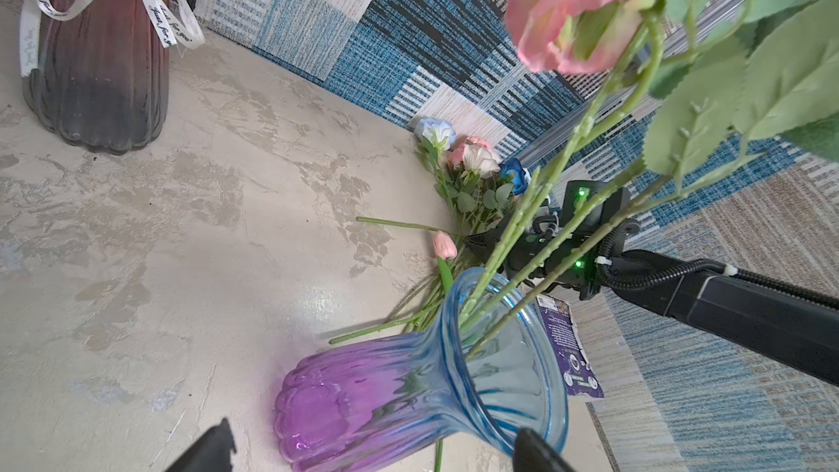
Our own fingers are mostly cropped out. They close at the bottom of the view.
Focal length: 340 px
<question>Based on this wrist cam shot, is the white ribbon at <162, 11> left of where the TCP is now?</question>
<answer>Yep.</answer>
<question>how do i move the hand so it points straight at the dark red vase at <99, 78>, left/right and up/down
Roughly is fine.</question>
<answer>Left by 8 inches, up by 3 inches.</answer>
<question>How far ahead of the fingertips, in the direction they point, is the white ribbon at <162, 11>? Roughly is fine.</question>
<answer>9 inches.</answer>
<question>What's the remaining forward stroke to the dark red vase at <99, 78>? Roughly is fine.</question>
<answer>9 inches.</answer>
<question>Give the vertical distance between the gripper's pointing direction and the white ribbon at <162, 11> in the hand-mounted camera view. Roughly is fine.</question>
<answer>Up by 5 inches.</answer>
